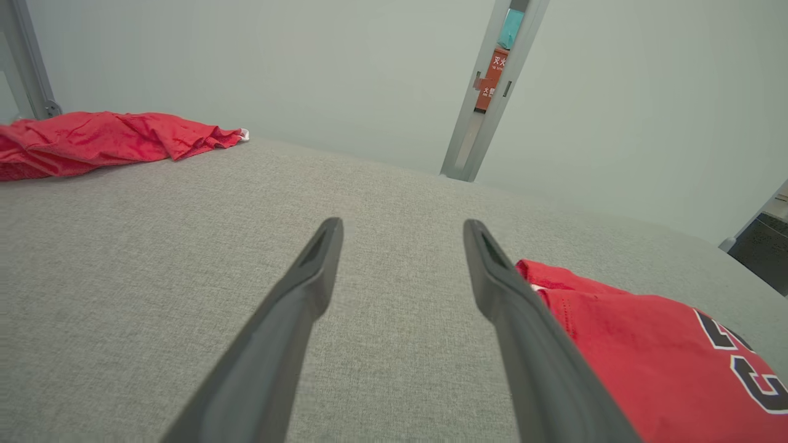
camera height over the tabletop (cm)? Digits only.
19.9
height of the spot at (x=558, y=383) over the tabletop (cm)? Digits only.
14.8
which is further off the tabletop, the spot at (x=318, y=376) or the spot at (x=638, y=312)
spot at (x=638, y=312)
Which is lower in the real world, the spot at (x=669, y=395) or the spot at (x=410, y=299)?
spot at (x=410, y=299)
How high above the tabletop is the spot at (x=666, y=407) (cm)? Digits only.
2.5
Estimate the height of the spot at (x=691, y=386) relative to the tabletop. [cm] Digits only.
2.6
